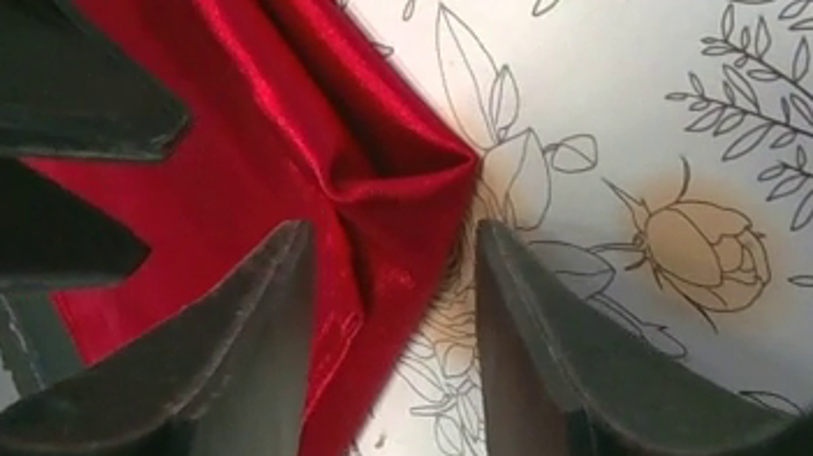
1. am I lined up on the red cloth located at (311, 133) to within 0.0098 metres
A) No
B) Yes
A)
2. Can you tell how far the red cloth is from the camera?
A) 0.04 metres
B) 0.18 metres
C) 0.37 metres
D) 0.09 metres
B)
